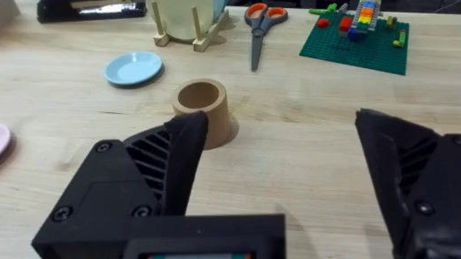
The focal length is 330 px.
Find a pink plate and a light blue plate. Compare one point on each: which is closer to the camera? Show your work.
Pink plate: pixel (0, 134), depth ~ 37.2 cm
Light blue plate: pixel (137, 65), depth ~ 48.4 cm
Compare the depths: 37.2 < 48.4
Closer to the camera: pink plate
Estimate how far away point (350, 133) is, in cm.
38.7
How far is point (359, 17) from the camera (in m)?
0.463
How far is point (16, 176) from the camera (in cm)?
33.8
